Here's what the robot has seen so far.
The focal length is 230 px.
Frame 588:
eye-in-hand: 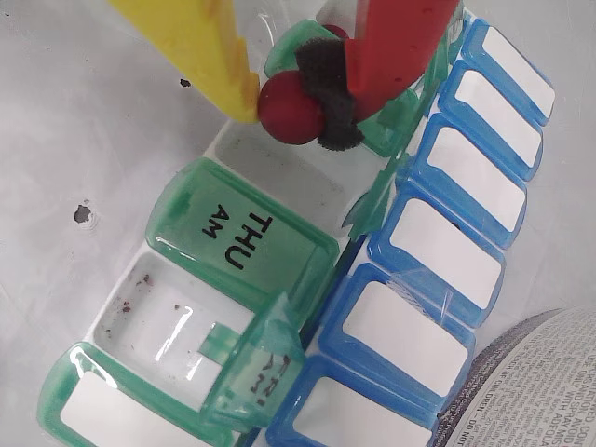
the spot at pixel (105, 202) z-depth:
12.6 centimetres
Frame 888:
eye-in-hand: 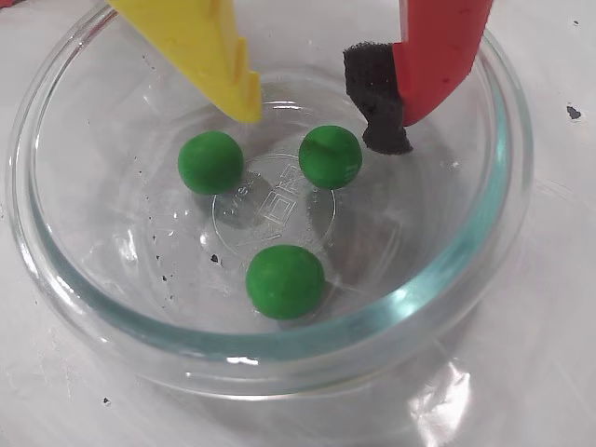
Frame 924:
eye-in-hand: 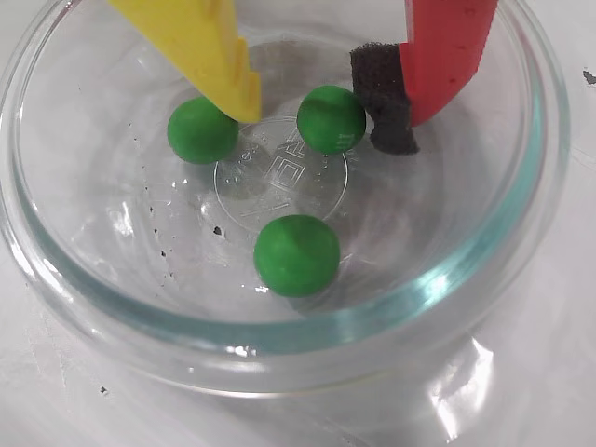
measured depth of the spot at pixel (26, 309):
11.4 centimetres
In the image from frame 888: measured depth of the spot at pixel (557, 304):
10.8 centimetres
